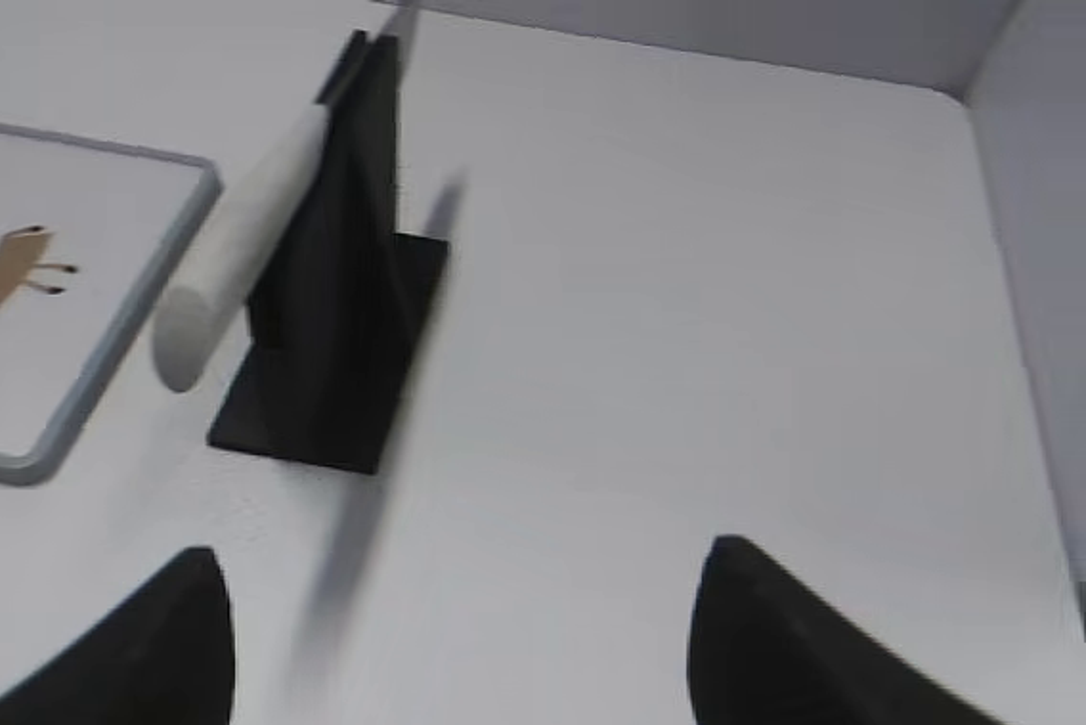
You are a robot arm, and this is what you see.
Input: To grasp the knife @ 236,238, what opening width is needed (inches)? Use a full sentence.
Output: The knife @ 236,238 measures 0.9 inches across.
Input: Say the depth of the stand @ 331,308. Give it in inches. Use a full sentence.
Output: The range from the camera to the stand @ 331,308 is 15.8 inches.
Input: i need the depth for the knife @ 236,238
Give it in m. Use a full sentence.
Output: The distance from the camera to the knife @ 236,238 is 0.296 meters.
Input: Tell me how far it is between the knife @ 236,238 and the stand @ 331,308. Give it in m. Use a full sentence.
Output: As the crow flies, the knife @ 236,238 to the stand @ 331,308 is 0.106 meters.
